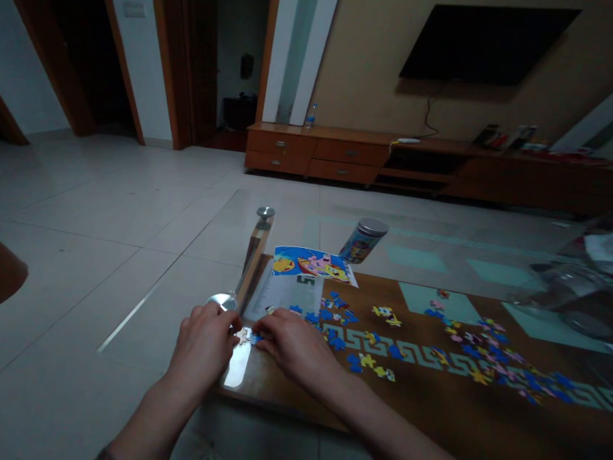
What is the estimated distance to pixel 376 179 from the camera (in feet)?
5.898

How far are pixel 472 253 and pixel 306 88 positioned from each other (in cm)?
166.4

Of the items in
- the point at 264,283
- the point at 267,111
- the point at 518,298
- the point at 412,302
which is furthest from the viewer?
the point at 267,111

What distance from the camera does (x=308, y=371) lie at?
9.81 inches

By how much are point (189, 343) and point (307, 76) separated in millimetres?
1980

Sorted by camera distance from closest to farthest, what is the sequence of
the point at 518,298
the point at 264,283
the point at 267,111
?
the point at 518,298, the point at 264,283, the point at 267,111

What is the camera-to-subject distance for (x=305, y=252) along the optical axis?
0.503 m

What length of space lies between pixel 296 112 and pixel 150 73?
1.230m

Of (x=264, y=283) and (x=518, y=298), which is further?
(x=264, y=283)

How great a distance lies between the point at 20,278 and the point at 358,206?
168.2cm

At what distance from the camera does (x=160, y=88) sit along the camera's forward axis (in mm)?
1538

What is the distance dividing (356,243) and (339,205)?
1088 mm

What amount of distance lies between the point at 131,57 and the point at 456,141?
2.556 meters

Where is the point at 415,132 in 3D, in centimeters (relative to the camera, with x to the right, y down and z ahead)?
(75.7, -93.7, 181.5)

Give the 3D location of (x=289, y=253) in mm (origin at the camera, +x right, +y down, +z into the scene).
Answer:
(-38, 64, 489)

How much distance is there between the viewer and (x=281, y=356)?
0.275 m

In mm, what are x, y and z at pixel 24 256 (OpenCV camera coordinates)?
(-1162, 156, 717)

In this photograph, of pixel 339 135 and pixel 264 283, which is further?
pixel 339 135

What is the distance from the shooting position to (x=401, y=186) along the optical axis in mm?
1901

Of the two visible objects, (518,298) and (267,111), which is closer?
(518,298)

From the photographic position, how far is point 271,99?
156.3cm

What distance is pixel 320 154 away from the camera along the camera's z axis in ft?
5.286

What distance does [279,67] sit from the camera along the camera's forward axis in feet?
4.702
